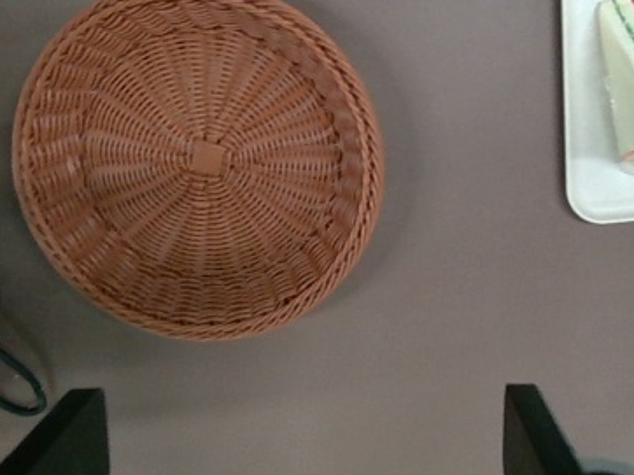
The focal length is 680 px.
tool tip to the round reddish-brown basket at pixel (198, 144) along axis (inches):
16.4
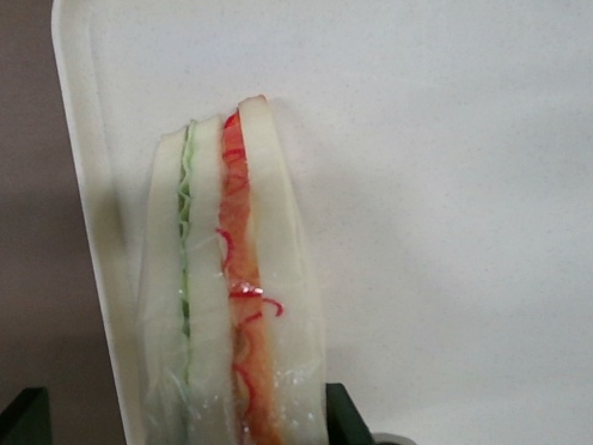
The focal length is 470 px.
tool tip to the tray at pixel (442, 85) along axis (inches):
1.3
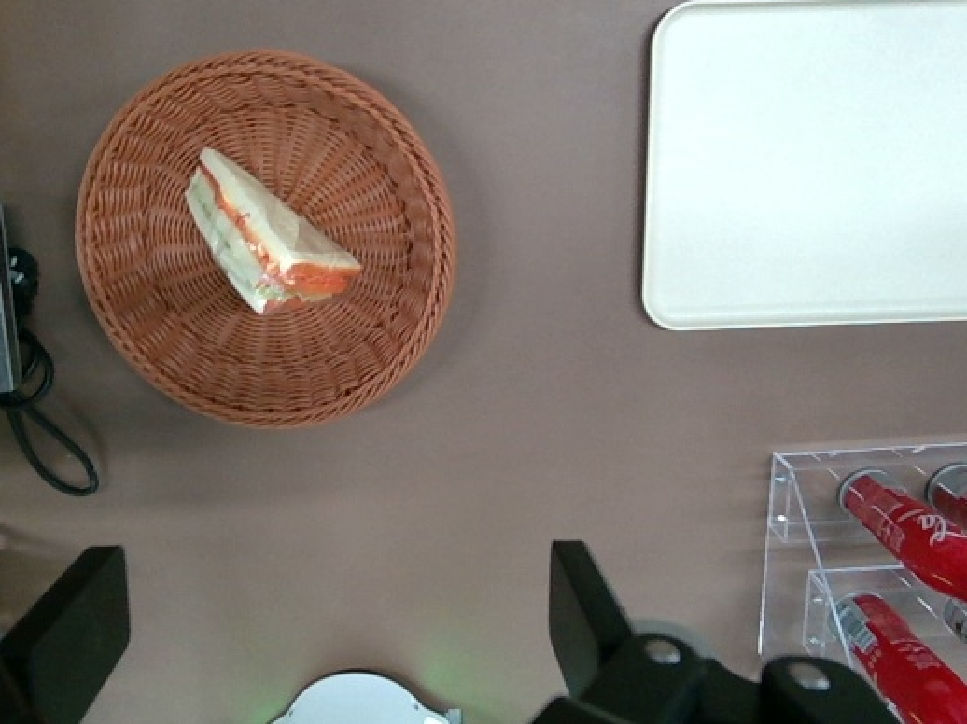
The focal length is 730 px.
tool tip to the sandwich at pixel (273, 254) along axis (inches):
13.3
